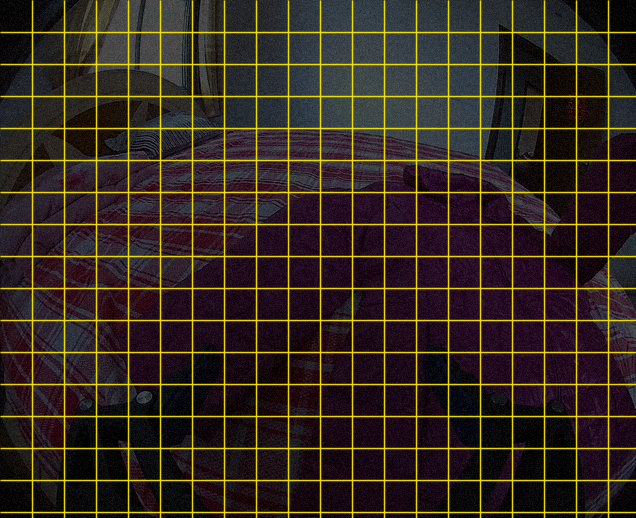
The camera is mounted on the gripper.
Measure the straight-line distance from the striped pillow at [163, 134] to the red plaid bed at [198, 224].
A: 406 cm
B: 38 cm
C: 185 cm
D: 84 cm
D

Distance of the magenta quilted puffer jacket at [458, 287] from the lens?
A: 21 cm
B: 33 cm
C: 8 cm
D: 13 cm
A

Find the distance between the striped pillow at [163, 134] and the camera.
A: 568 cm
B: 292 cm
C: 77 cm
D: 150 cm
C

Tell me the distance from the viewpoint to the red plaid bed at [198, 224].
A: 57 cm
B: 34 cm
B

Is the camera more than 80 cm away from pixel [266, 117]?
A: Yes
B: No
A

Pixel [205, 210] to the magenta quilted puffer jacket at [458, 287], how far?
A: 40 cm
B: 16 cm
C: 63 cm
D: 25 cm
A

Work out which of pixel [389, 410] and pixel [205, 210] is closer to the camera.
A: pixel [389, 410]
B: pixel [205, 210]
A

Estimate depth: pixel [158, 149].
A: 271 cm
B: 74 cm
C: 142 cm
B

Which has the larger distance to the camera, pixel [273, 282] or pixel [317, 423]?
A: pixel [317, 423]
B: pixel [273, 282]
B

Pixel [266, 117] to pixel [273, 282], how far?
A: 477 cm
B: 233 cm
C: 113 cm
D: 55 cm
B

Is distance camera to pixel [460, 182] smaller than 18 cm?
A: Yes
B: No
B

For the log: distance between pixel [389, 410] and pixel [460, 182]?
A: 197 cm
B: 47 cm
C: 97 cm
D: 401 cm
B

